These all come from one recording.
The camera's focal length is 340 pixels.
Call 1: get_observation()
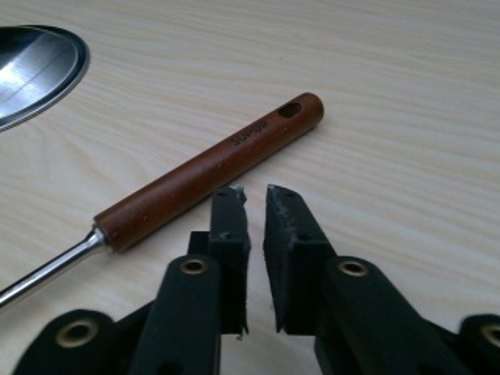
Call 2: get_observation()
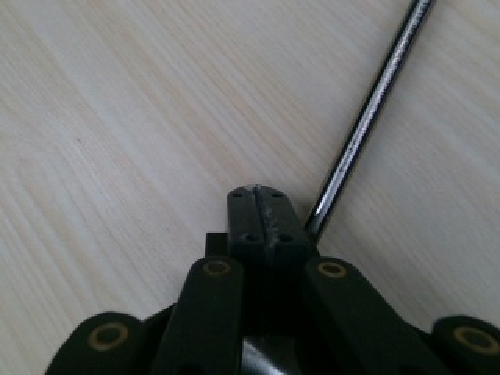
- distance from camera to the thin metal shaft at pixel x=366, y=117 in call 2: 11 cm
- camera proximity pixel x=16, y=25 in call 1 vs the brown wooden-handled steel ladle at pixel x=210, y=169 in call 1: The brown wooden-handled steel ladle at pixel x=210, y=169 in call 1
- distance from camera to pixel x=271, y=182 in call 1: 16 cm
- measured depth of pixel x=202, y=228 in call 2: 11 cm
